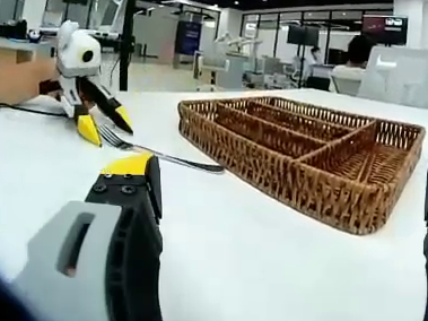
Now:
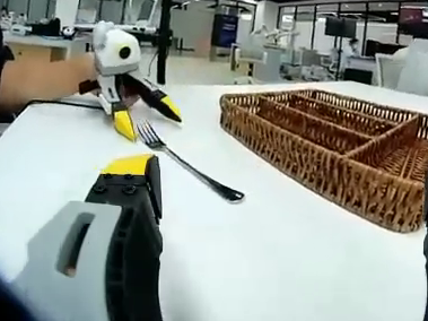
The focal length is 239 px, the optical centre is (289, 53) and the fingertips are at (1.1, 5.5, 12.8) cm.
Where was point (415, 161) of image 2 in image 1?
[372, 165]
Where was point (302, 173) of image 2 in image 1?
[257, 178]
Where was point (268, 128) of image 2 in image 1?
[223, 133]
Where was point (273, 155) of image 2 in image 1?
[229, 160]
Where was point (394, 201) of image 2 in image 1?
[349, 204]
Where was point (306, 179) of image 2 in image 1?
[261, 183]
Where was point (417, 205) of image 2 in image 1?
[371, 207]
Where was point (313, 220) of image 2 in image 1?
[269, 224]
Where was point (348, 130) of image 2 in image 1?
[304, 136]
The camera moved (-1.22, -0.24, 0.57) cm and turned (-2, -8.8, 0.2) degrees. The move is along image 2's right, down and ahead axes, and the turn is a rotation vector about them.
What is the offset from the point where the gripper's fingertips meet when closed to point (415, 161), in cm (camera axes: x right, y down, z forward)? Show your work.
In image 1: (372, 165)
Lens distortion: too large to triangulate
Estimated depth ≈ 28.2 cm
Right of the camera ≈ 17.9 cm
Down from the camera ≈ 15.4 cm
From the fingertips = (right, down, depth) - fingertips = (17.9, 15.4, 28.2) - (1.1, 5.5, 12.8) = (16.8, 9.9, 15.4) cm
Is that point where the fingertips would close? no
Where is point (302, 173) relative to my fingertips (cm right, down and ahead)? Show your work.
In image 1: (257, 178)
Lens distortion: too large to triangulate
Estimated depth ≈ 24.3 cm
Right of the camera ≈ 1.4 cm
Down from the camera ≈ 13.5 cm
From the fingertips = (right, down, depth) - fingertips = (1.4, 13.5, 24.3) - (1.1, 5.5, 12.8) = (0.3, 8.0, 11.5) cm
Is that point where the fingertips would close? no
